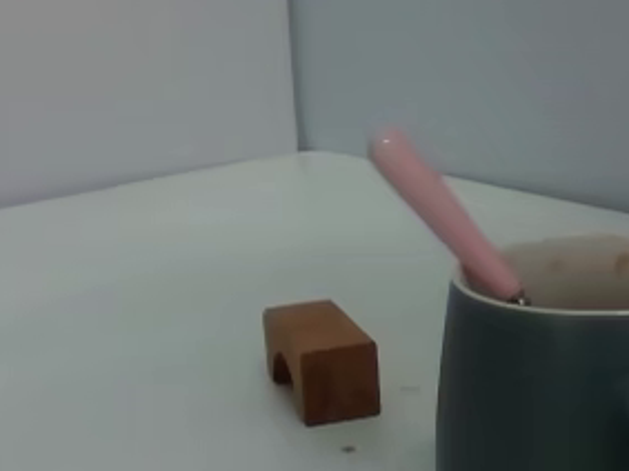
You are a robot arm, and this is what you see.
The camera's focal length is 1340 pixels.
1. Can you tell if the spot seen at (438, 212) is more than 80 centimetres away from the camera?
no
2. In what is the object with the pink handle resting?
The object with the pink handle is resting in the dark cup.
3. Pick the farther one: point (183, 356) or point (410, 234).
point (410, 234)
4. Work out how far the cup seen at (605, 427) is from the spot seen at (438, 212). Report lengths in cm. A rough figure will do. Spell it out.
eight centimetres
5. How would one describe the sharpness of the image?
Soft and slightly blurry.
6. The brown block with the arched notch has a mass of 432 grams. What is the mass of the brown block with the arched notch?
The mass of the brown block is 432 grams.
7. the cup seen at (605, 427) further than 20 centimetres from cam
yes
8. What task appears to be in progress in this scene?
Possibly placing or removing a utensil.
